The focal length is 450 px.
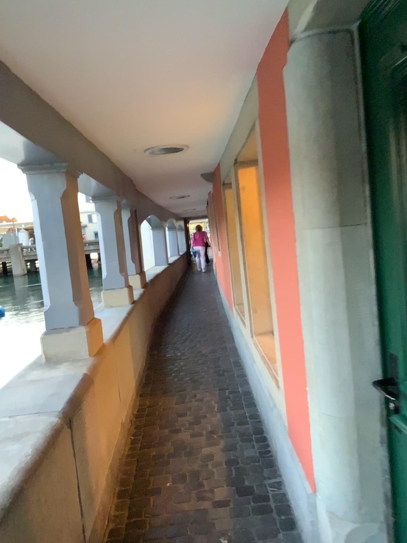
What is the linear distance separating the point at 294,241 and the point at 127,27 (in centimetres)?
90

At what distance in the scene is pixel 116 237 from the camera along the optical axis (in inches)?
183

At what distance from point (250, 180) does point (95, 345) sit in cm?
164

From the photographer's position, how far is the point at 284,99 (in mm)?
1614

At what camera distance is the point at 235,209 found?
142 inches

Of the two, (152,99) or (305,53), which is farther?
(152,99)

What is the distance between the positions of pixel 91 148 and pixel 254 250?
141 cm

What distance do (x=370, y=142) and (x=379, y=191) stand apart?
143 mm

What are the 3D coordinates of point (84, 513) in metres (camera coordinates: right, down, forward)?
(-0.49, 1.04, 1.90)

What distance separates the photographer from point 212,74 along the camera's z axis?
2.02 metres

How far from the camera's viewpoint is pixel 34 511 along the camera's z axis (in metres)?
1.39

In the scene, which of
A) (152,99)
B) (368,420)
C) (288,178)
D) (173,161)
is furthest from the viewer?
(173,161)

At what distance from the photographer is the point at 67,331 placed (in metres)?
2.64

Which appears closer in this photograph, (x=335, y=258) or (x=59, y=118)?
(x=335, y=258)

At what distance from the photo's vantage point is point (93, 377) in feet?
8.73

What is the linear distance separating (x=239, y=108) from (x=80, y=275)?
4.48ft

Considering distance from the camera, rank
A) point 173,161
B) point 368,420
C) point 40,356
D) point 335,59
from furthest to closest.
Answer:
point 173,161 > point 40,356 > point 368,420 > point 335,59

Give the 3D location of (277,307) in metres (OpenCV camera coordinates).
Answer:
(0.34, 0.19, 2.08)

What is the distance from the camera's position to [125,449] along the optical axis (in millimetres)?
2902

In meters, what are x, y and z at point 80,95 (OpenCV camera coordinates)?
(-0.57, -0.79, 2.10)

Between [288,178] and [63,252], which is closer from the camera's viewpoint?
[288,178]

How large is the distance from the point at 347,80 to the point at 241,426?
7.87ft

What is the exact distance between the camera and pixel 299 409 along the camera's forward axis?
66.0 inches
